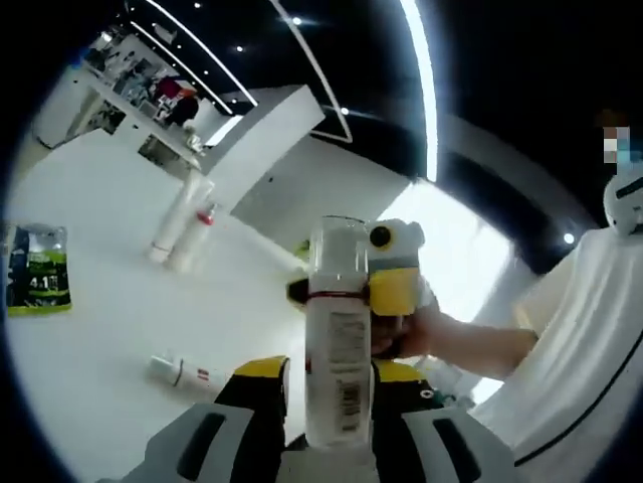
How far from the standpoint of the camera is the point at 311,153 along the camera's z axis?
337.6cm

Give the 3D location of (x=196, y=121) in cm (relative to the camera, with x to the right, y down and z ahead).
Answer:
(-334.2, -348.7, 358.9)

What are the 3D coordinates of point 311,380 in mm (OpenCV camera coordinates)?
(-9, 53, 85)

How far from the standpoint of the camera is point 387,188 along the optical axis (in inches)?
111.87

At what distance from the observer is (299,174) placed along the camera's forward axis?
3.294 m

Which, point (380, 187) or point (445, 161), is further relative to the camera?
point (380, 187)

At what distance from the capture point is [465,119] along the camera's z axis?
4.948ft

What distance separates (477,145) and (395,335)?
8.386ft

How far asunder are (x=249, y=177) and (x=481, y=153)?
297.8cm

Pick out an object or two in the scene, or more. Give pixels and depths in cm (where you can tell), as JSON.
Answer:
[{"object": "small white bottle", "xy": [181, 372], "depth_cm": 16.7}, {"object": "white table", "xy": [111, 322]}, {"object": "white shirt", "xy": [573, 352]}]

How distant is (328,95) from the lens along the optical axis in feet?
7.563

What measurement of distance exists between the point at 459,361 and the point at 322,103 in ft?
11.604

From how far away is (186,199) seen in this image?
28.9 cm

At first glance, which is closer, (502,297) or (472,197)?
(502,297)

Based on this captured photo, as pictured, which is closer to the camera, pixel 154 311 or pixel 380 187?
pixel 154 311

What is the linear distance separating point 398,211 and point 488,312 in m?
1.789

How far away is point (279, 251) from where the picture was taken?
1.485 m

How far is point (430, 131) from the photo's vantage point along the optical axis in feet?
5.478
